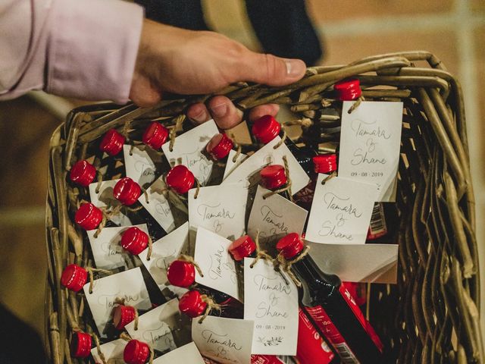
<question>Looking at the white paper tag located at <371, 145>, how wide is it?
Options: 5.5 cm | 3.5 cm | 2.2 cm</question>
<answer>5.5 cm</answer>
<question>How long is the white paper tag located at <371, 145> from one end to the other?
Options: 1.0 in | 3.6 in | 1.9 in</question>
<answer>3.6 in</answer>
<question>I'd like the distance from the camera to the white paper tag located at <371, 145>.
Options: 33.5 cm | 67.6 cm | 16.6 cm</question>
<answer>67.6 cm</answer>
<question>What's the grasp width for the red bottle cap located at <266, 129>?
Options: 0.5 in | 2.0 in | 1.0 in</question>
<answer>1.0 in</answer>
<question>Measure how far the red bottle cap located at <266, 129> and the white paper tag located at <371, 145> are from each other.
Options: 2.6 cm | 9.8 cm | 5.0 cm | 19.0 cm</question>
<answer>9.8 cm</answer>
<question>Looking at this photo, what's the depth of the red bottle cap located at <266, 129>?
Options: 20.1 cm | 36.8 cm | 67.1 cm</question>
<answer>67.1 cm</answer>
